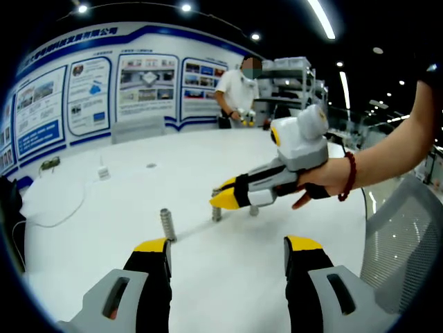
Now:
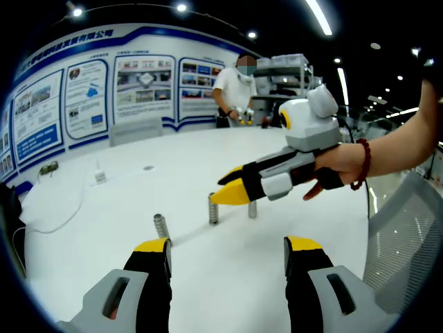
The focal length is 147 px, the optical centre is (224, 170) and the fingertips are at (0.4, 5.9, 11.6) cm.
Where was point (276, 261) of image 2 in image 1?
[276, 258]
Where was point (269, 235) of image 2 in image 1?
[269, 233]
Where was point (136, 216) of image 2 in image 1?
[138, 214]
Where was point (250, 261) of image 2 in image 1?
[251, 257]
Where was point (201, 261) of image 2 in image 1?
[203, 256]
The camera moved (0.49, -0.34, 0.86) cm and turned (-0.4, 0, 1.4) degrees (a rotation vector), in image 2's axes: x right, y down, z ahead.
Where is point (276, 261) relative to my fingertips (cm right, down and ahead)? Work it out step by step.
Match in image 1: (276, 258)
Lens distortion: too large to triangulate
Estimated depth ≈ 16.3 cm
Right of the camera ≈ 7.1 cm
Down from the camera ≈ 12.5 cm
Offset = (right, down, depth) − fingertips = (7.1, 12.5, 16.3) − (0.4, 5.9, 11.6) = (6.7, 6.6, 4.7) cm
Between the fingers? no
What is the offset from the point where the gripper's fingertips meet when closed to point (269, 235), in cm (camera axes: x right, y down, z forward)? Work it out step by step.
Match in image 1: (269, 233)
Lens distortion: small
Corrected for the turn = (269, 233) rotated by (0.4, 0, -1.4) degrees = (270, 231)
Disparity in y = 231 − 235 = -4 px, too small to triangulate
Estimated depth ≈ 21.0 cm
Right of the camera ≈ 7.1 cm
Down from the camera ≈ 10.4 cm
Offset = (right, down, depth) − fingertips = (7.1, 10.4, 21.0) − (0.4, 5.9, 11.6) = (6.7, 4.5, 9.4) cm
Between the fingers? no
